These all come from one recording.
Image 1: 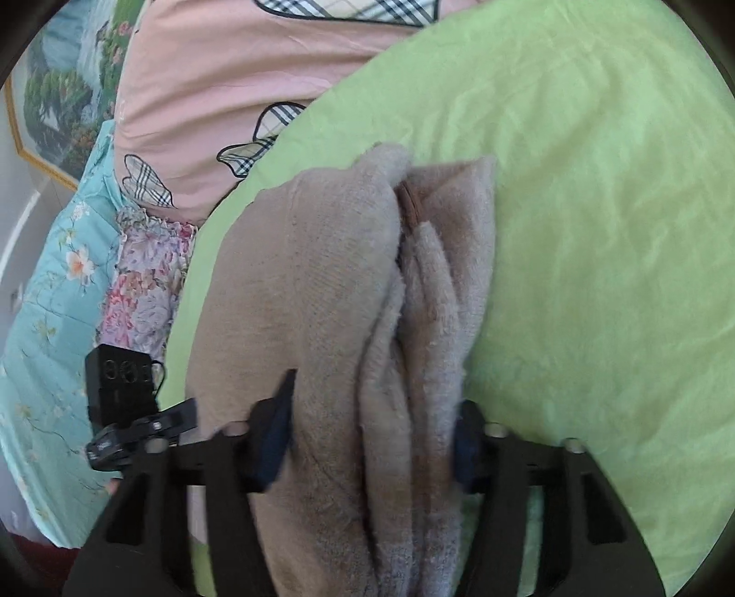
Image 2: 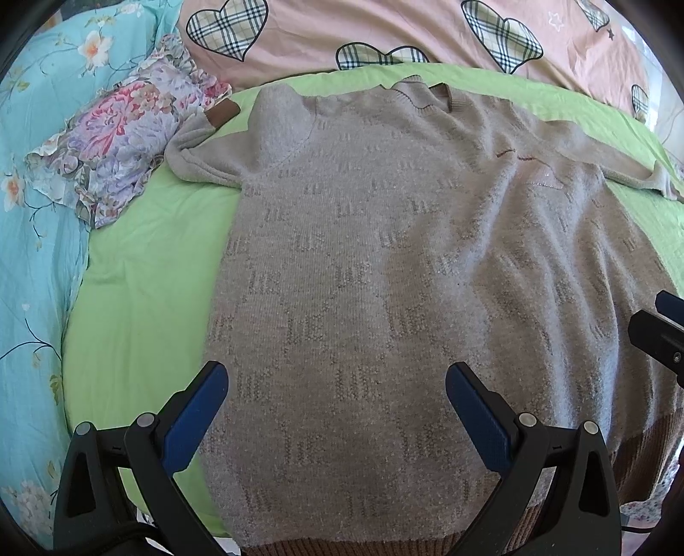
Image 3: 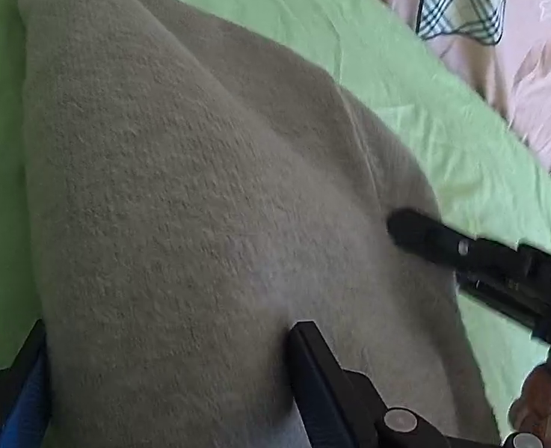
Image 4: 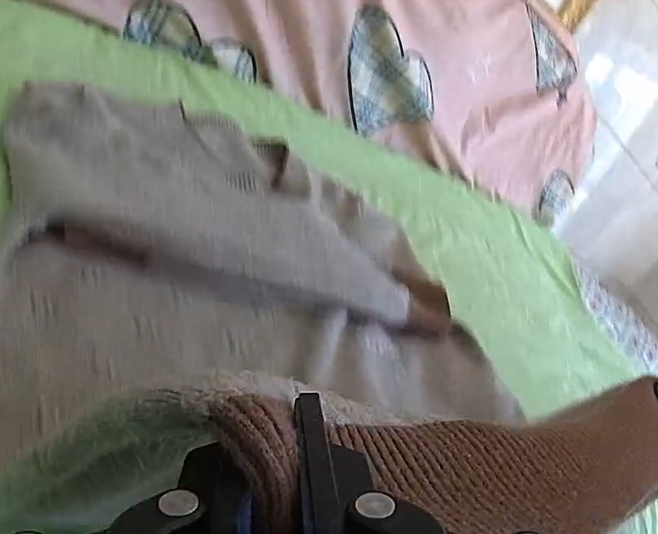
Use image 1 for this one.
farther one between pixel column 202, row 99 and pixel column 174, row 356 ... pixel column 174, row 356
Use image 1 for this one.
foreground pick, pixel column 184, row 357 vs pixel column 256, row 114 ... pixel column 256, row 114
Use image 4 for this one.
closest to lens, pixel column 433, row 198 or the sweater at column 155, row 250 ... the sweater at column 155, row 250
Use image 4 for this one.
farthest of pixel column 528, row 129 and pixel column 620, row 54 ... pixel column 620, row 54
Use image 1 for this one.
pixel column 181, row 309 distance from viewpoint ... 54.6 cm
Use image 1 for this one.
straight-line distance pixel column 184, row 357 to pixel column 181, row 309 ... 17.2 cm
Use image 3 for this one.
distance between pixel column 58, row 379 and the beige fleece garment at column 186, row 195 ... 5.8 cm
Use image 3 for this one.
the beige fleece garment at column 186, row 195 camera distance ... 12.1 cm
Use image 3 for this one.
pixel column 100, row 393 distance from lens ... 9.4 cm
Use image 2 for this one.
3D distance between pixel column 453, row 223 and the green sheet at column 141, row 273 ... 31.2 cm
